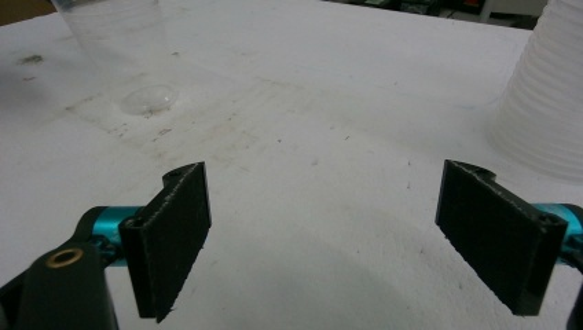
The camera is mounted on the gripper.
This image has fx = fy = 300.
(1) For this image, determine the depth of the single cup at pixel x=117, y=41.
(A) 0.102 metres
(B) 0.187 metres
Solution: B
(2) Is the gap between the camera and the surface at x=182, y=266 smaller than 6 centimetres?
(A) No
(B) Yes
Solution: A
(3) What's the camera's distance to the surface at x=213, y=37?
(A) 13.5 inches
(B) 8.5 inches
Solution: A
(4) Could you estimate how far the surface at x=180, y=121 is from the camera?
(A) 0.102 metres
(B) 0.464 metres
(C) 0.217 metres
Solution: C
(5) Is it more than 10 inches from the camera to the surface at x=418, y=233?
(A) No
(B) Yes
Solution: A
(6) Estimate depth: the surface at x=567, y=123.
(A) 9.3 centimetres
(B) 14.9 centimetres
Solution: B
